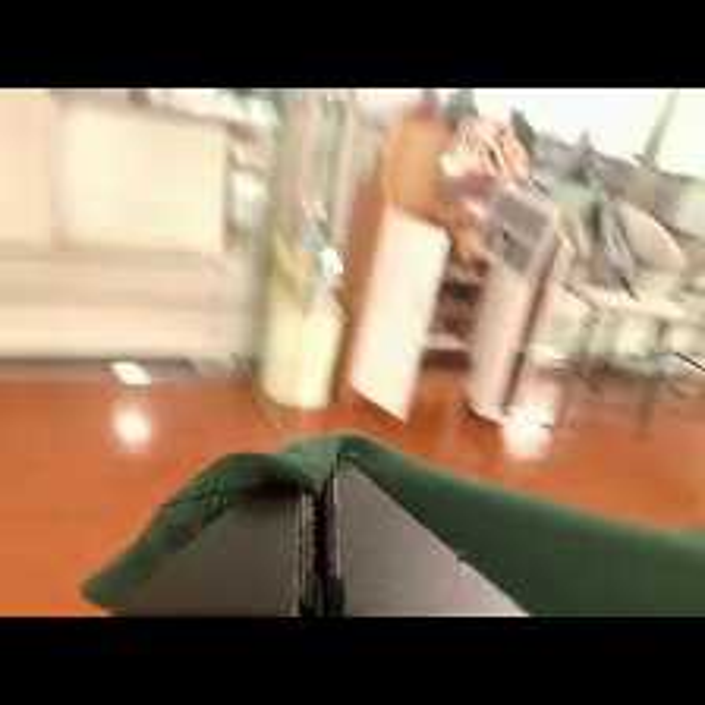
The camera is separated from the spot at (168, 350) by 85.8 inches.
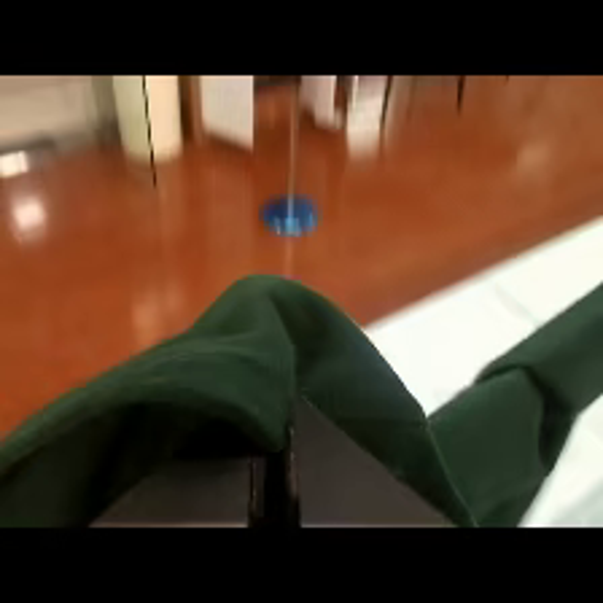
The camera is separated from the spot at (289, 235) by 48.5 inches.
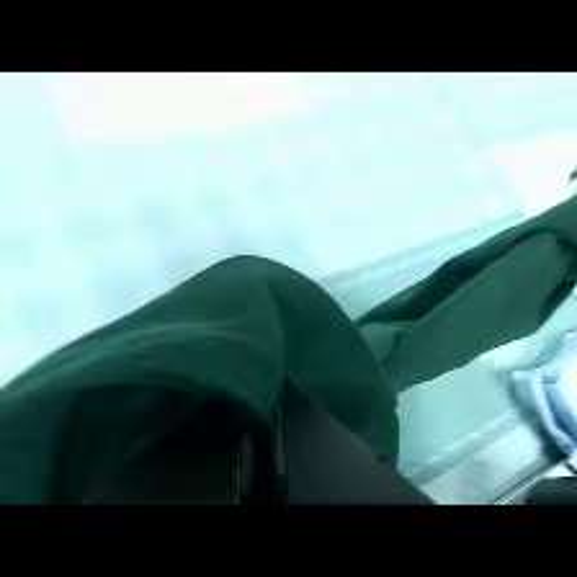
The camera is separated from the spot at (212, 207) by 28.0 inches.
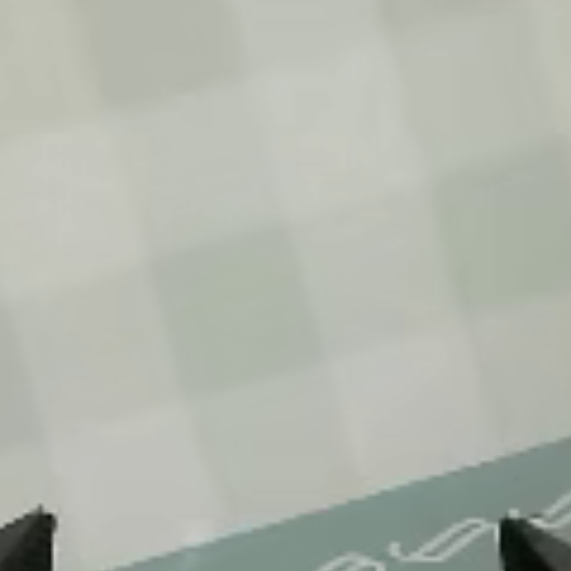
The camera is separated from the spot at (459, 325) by 12.2 inches.
